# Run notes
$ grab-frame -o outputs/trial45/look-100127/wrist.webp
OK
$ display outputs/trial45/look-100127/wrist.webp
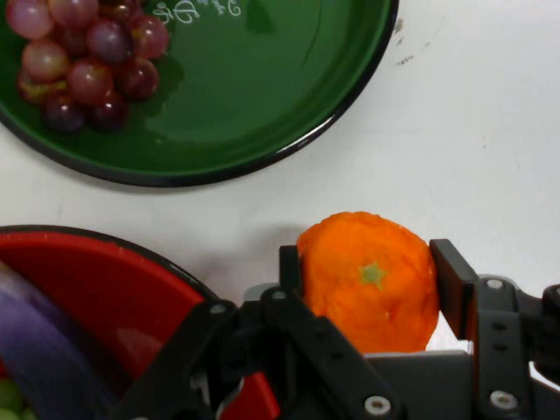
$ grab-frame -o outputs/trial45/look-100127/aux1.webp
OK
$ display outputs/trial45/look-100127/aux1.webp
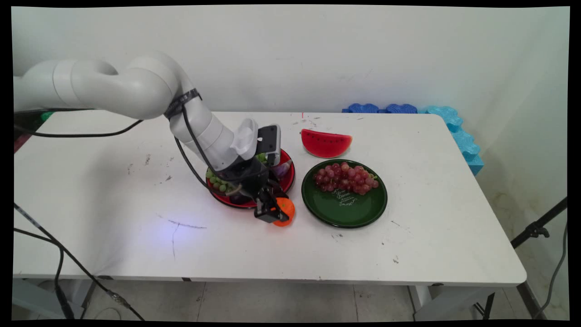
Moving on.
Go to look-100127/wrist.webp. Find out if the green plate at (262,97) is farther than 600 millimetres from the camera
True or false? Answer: False
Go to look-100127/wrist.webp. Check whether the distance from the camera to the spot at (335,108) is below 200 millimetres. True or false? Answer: False
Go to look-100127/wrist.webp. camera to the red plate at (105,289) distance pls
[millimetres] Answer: 243
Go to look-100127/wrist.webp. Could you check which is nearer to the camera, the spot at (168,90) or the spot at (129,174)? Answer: spot at (129,174)
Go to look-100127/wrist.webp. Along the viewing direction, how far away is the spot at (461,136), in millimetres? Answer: 276
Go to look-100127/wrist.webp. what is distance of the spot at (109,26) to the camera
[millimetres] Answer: 239
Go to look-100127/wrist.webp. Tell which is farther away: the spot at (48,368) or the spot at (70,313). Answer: spot at (70,313)
